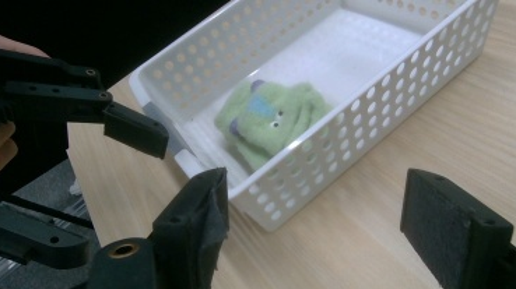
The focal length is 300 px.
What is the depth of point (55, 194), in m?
1.38
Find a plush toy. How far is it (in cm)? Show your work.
Location: (270, 110)
Edge pixels: (229, 143), (304, 82)
Size in pixels = sqrt((304 - 229)^2 + (143 - 82)^2) = 97 px
Actual size: about 8.9 cm
Distance = focal length * actual size / size in pixels = 300 * 8.9 / 97 = 27.5 cm
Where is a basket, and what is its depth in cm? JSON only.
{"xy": [378, 52], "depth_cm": 32.5}
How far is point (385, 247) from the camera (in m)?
0.22
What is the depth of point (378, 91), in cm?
21.3
